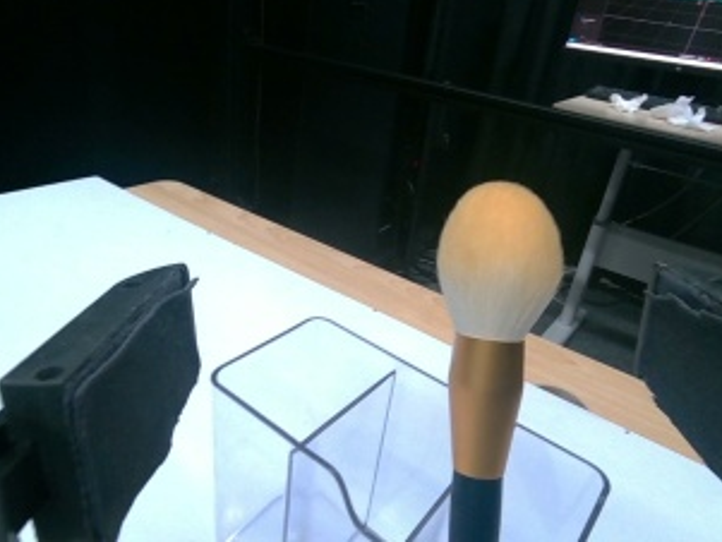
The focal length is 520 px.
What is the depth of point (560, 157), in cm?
186.0
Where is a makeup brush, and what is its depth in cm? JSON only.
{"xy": [497, 255], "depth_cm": 15.6}
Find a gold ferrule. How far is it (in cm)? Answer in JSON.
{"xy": [488, 363], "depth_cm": 16.4}
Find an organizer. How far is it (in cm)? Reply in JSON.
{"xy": [332, 428], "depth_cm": 18.4}
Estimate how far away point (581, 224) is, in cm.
192.8
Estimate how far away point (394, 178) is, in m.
1.633
